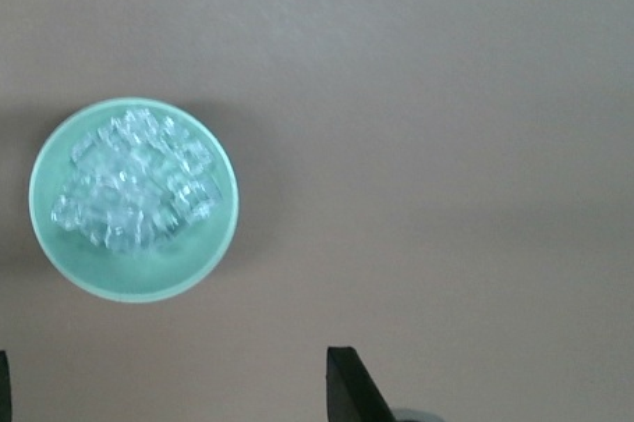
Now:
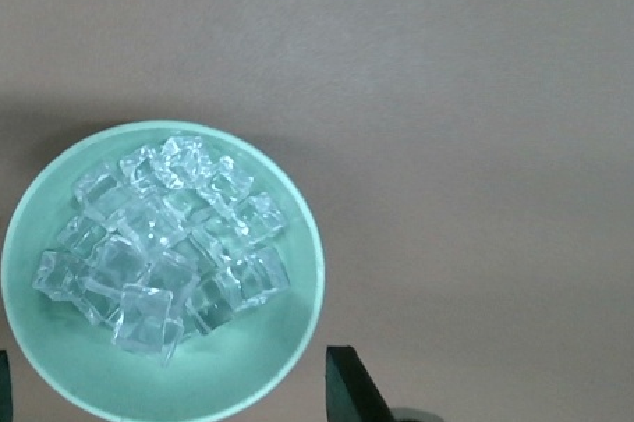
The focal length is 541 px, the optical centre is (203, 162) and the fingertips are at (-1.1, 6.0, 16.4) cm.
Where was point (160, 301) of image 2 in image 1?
[135, 219]
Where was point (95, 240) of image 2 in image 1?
[88, 185]
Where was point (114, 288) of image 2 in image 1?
[105, 216]
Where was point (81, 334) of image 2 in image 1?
[88, 251]
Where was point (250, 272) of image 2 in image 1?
[195, 195]
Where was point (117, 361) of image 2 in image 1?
[114, 261]
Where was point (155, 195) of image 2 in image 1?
[124, 151]
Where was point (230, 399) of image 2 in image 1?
[190, 273]
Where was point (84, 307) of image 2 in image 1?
[87, 231]
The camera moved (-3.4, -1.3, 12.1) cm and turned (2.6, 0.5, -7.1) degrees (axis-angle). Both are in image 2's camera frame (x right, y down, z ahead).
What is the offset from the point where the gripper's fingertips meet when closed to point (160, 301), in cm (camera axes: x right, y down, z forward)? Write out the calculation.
Match in image 1: (135, 219)
Lens distortion: small
Without the rotation = (135, 219) rotated by (-2.6, -0.5, 7.1) degrees = (122, 235)
Shift in y = 235 - 301 = -66 px
Pixels from centre = 235 - 162 = 73 px
Depth = (focal length * move down - pixels from centre * move ahead) / shift = (541 * (-1.3) - 73 * 12.1) / (-66) = (-703.3 - 883.3) / (-66) = -1586.6 / (-66) = 24.0 cm
Right of the camera = (x - centre x) * depth / focal length = (160 - 203) * 24.0 / 541 = -1.9 cm
Down from the camera = (y - centre y) * depth / focal length = (301 - 162) * 24.0 / 541 = 6.2 cm
Offset = (right, down, depth) - fingertips = (-1.9, 6.2, 24.0) - (-1.1, 6.0, 16.4) = (-0.8, 0.2, 7.6) cm
Is that point where the fingertips would close? no
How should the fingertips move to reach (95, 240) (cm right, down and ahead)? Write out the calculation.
Match in image 1: (88, 185)
Lens distortion: small
Without the rotation = (88, 185) rotated by (-2.6, -0.5, 7.1) degrees = (79, 195)
Shift in y = 195 - 240 = -45 px
Pixels from centre = 195 - 162 = 33 px
Depth = (focal length * move down - pixels from centre * move ahead) / shift = (541 * (-1.3) - 33 * 12.1) / (-45) = (-703.3 - 399.3) / (-45) = -1102.6 / (-45) = 24.5 cm
Right of the camera = (x - centre x) * depth / focal length = (95 - 203) * 24.5 / 541 = -4.9 cm
Down from the camera = (y - centre y) * depth / focal length = (240 - 162) * 24.5 / 541 = 3.5 cm
Offset = (right, down, depth) - fingertips = (-4.9, 3.5, 24.5) - (-1.1, 6.0, 16.4) = (-3.8, -2.5, 8.1) cm
Is that point where the fingertips would close? no
